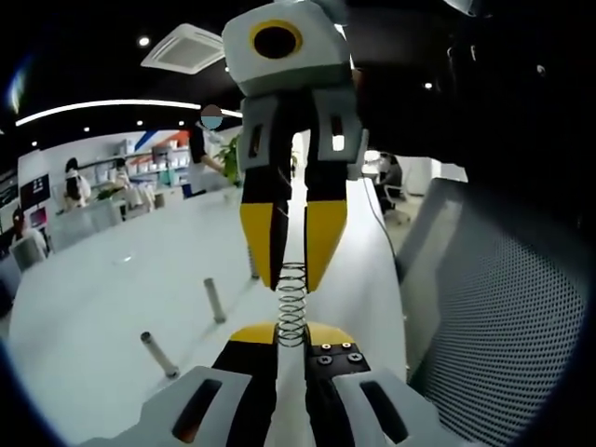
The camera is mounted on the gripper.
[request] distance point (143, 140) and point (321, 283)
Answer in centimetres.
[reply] Straight line: 510.1 cm.
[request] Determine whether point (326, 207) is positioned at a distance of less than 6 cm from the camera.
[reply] No.
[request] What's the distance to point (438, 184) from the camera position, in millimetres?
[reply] 253 mm or so.
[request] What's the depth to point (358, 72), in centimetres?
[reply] About 15.2 cm.
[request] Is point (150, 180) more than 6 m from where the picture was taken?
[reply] No.
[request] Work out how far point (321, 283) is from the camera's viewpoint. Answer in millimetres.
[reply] Its depth is about 277 mm.
